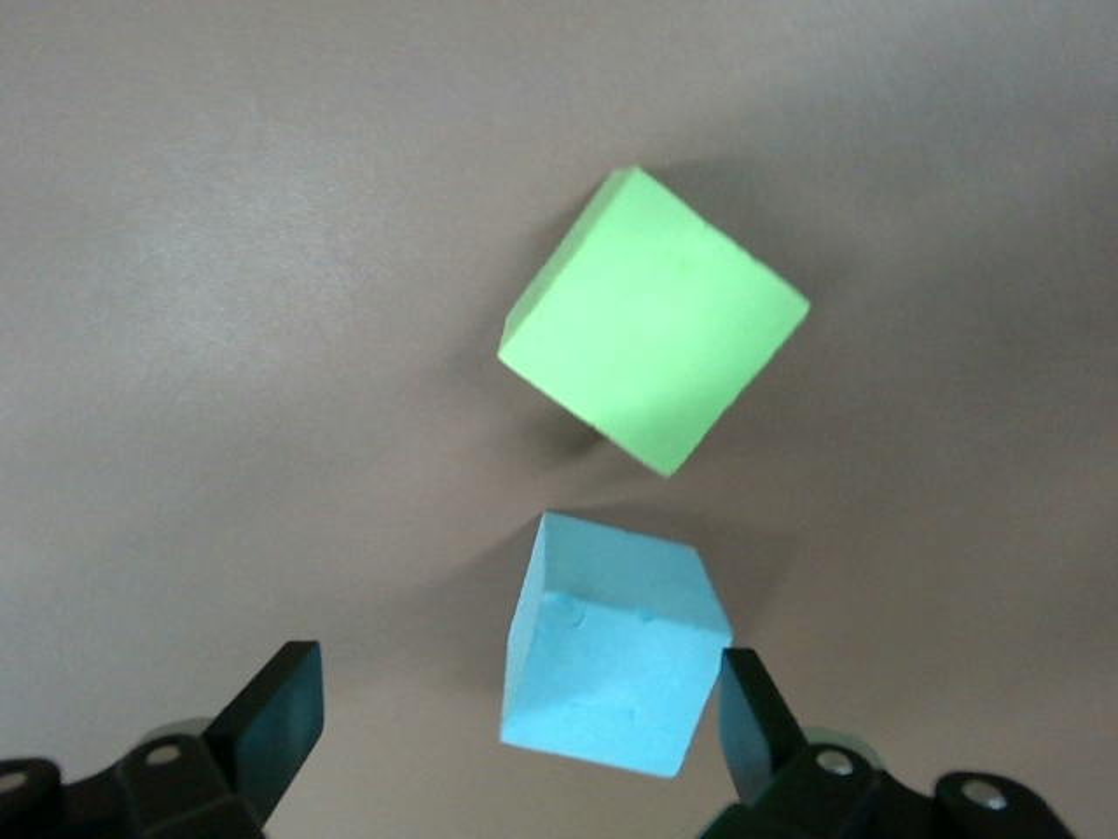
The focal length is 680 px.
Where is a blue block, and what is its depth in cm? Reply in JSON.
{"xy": [619, 637], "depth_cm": 20.8}
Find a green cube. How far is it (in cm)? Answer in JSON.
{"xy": [650, 318], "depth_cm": 17.7}
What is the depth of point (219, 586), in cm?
26.8
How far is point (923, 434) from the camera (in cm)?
25.1
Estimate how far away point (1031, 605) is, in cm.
27.4
